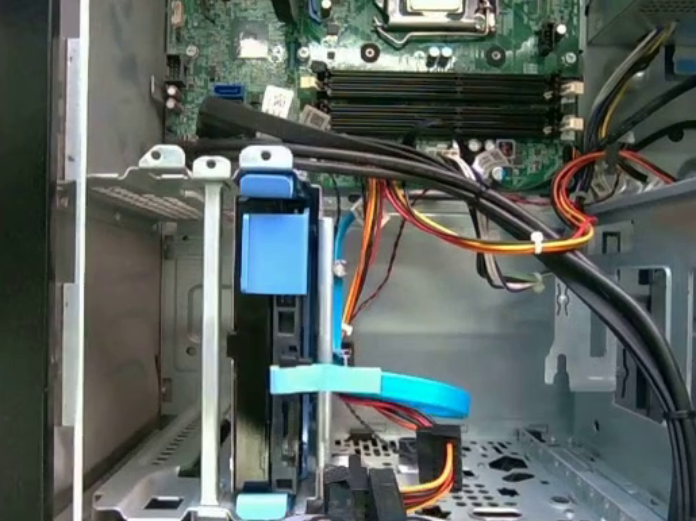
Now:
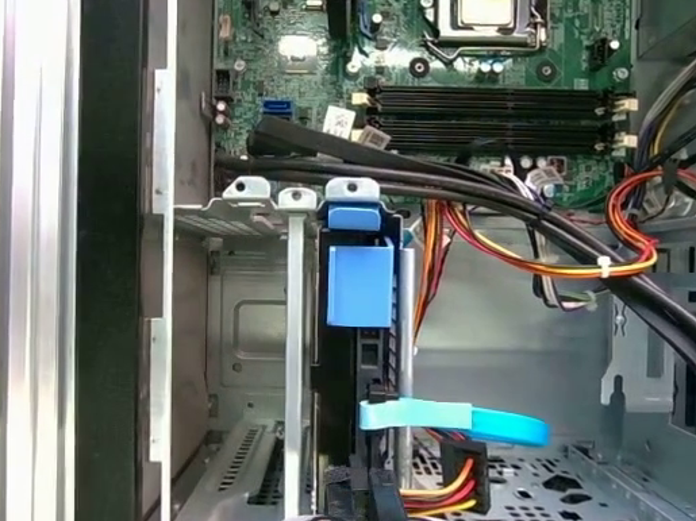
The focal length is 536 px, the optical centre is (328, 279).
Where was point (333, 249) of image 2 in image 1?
[246, 216]
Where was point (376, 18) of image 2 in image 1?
[325, 3]
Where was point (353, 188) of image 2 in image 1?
[267, 156]
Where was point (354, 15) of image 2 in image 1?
[302, 0]
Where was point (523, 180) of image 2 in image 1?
[470, 162]
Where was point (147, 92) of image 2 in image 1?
[59, 60]
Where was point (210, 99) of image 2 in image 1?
[161, 83]
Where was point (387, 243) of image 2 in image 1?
[303, 212]
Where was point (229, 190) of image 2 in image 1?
[144, 159]
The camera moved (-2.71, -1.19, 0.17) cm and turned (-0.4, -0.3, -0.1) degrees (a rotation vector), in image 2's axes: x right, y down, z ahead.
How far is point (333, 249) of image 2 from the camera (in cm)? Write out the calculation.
Same point in image 1: (246, 216)
Lens distortion: small
With the camera's turn undone = (246, 216) rotated by (0.4, 0.3, 0.1) degrees = (249, 212)
Disparity in x = 249 − 333 = -84 px
Pixels from centre = 249 − 328 = -79 px
Depth = (focal length × move right − pixels from centre × move ahead) / disparity = (536 × (-2.71) − (-79) × 0.17) / (-84) = (-1452.56 − (-13.43)) / (-84) = -1439.13 / (-84) = 17.1 cm
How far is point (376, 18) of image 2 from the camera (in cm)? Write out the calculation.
Same point in image 1: (325, 3)
Lens distortion: small
With the camera's turn undone = (325, 3) rotated by (0.4, 0.3, 0.1) degrees = (328, -2)
Disparity in x = 328 − 376 = -48 px
Pixels from centre = 328 − 328 = 0 px
Depth = (focal length × move right − pixels from centre × move ahead) / disparity = (536 × (-2.71) − 0 × 0.17) / (-48) = (-1452.56 − 0) / (-48) = -1452.56 / (-48) = 30.3 cm
